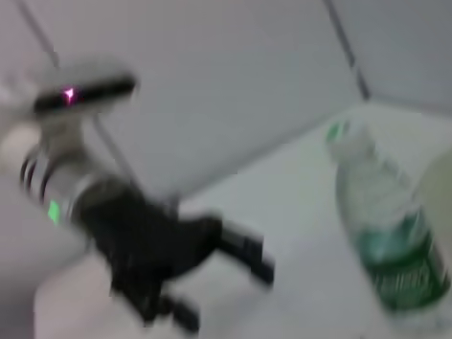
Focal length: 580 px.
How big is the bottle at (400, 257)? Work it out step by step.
Physical size ≈ 17.4 cm
Endpoints: (341, 122), (433, 330)
Apparent size = √((433 - 341)² + (330 - 122)²) = 227 px
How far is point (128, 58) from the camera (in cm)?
85.7
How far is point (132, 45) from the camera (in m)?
0.85
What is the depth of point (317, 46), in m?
0.96
